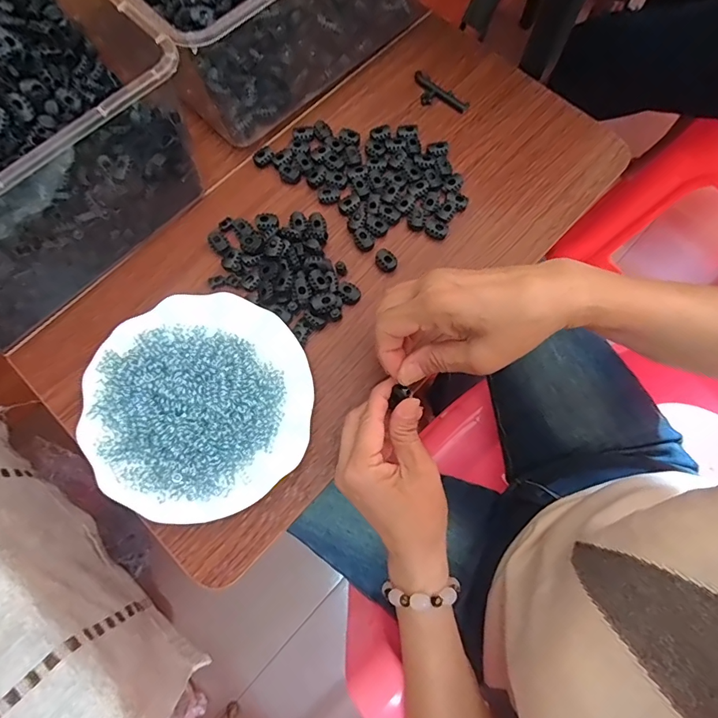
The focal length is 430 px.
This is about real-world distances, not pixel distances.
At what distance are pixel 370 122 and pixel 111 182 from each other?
0.257 m

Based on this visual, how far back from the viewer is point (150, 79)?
29.3 cm

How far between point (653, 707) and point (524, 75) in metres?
0.540

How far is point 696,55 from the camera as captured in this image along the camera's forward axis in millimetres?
523

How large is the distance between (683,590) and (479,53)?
20.65 inches

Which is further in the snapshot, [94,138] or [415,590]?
[94,138]

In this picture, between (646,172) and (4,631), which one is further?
(646,172)

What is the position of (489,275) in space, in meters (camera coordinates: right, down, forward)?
(0.084, -0.054, 0.280)

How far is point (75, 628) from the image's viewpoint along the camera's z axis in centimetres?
36.4

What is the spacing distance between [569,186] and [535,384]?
0.215 meters

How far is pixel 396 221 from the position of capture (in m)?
0.417

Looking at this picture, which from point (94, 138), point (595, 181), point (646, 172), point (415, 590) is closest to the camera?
point (415, 590)

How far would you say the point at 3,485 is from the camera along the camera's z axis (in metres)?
0.441

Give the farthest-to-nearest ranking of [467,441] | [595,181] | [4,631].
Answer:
[467,441] > [595,181] > [4,631]

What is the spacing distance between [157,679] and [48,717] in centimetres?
8.8

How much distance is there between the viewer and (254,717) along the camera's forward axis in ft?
2.375

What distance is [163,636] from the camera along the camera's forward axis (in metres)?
0.451

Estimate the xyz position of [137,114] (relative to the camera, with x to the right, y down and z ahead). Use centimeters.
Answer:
(-19.3, -21.3, 37.6)

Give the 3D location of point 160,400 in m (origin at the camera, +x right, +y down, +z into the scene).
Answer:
(-0.158, 0.033, 0.343)

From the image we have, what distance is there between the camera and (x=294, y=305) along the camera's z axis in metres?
0.389

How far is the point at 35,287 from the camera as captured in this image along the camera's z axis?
358mm

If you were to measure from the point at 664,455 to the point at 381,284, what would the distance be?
0.366 meters
